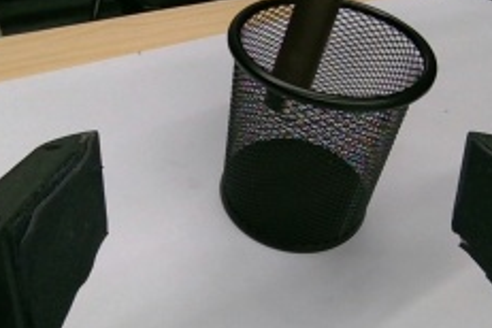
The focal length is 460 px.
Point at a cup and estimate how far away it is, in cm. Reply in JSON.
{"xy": [312, 133], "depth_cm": 18.5}
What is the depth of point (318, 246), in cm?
23.7
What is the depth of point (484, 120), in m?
0.34
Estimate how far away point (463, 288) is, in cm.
23.2
